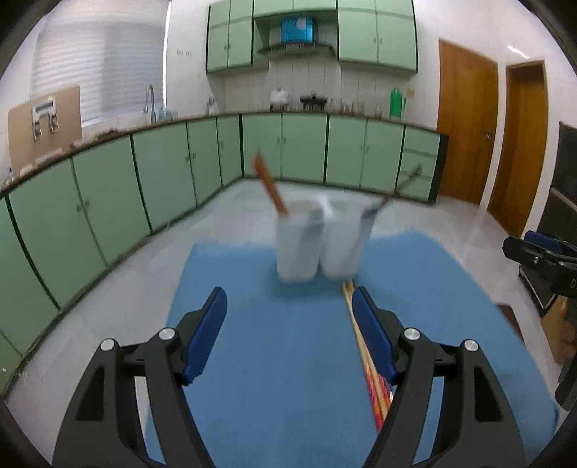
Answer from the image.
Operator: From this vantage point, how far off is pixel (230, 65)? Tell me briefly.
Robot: Along the camera's viewing axis, pixel (230, 65) is 6.2ft out.
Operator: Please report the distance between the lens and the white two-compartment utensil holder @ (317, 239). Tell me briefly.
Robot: From the lens, the white two-compartment utensil holder @ (317, 239) is about 1.0ft away.
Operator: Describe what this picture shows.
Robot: Dark gripper fingers hover over a blue mat with slender sticks and a white two-part holder on it, with green kitchen cabinets and wooden doors behind.
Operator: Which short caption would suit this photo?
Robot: A robot gripper reaches over a workspace in a kitchen.
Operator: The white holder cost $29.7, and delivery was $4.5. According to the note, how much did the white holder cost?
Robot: $29.7
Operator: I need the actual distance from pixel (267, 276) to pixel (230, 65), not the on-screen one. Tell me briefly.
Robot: The Euclidean distance from pixel (267, 276) to pixel (230, 65) measures 8.5ft.
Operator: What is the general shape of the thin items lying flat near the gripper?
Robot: They are long, narrow and straight, like sticks.
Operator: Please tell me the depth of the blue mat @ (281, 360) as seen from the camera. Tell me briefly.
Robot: The blue mat @ (281, 360) sits 0.8ft from the camera.
